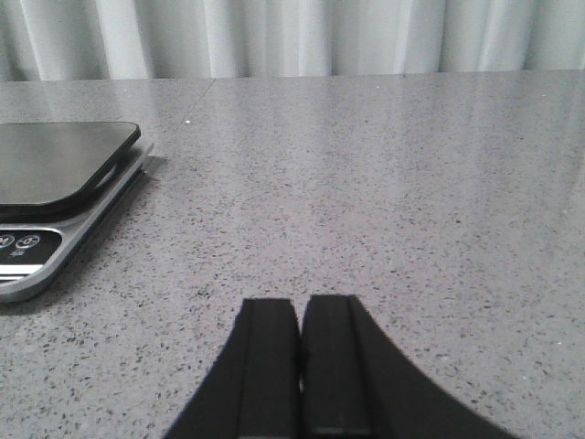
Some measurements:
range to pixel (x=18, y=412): 18.1 centimeters
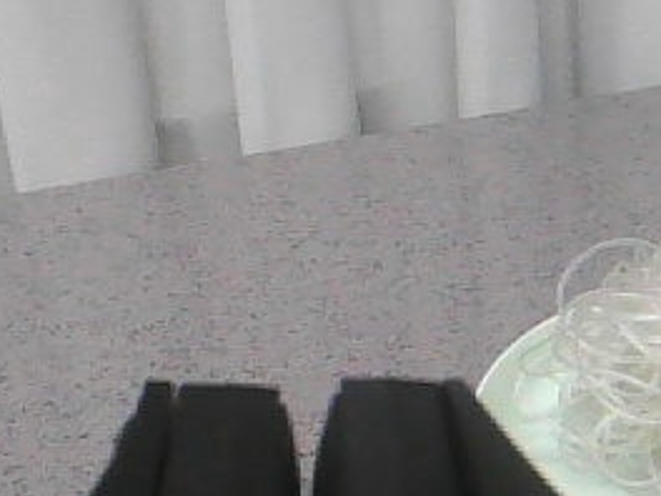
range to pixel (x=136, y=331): 54.9 centimeters
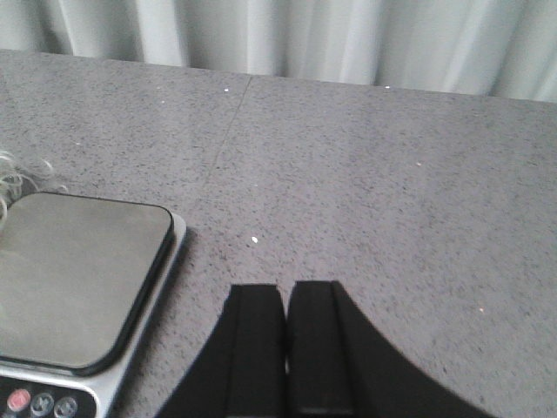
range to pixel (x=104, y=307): 28.5 centimeters
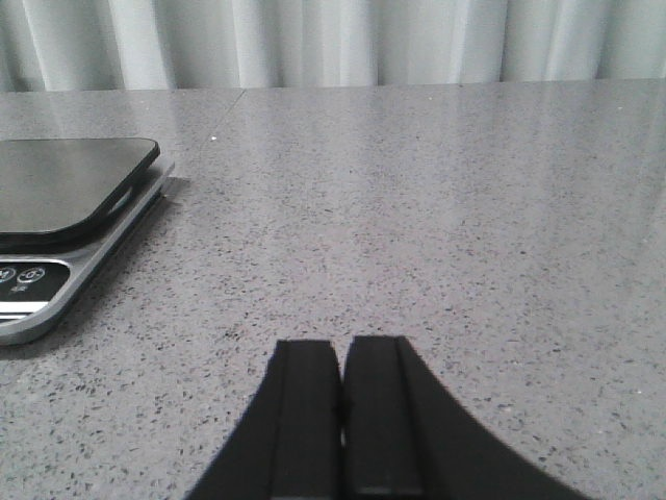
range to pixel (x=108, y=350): 23.3 centimeters
